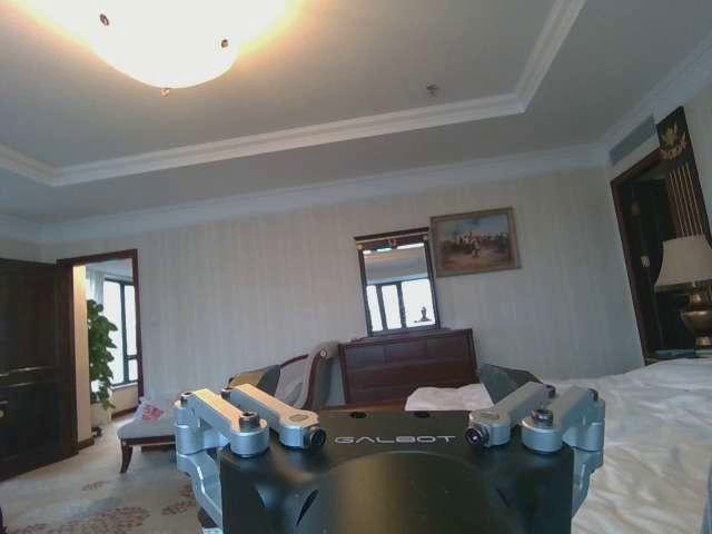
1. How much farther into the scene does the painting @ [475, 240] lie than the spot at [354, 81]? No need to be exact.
Looks like 1.4 m.
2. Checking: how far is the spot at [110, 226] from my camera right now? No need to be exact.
Roughly 4.5 m from the viewpoint.
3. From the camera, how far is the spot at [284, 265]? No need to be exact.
Maybe 4.4 m.
